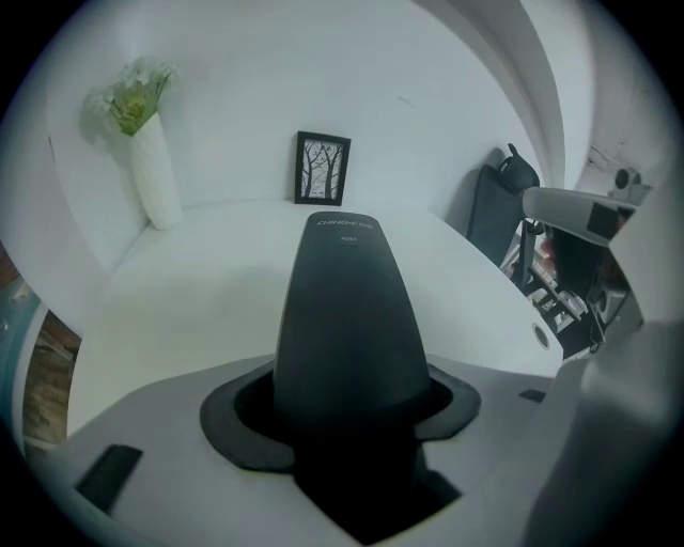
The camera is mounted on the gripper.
Find the depth of point <221, 234>. [meters] A rough figure will do. Tell me briefly.

From the viewpoint of this photo, point <221, 234> is 0.22 m away.

Find the depth of point <286, 149>. [meters] A rough figure will do. Tell me briefly.

From the viewpoint of this photo, point <286, 149> is 0.27 m away.

Find the depth of point <295, 188>. [meters] A rough figure will do. Tell me briefly.

From the viewpoint of this photo, point <295, 188> is 0.31 m away.

Find the depth of point <260, 343>. [meters] A rough figure will do. Tell me briefly.

From the viewpoint of this photo, point <260, 343> is 0.13 m away.

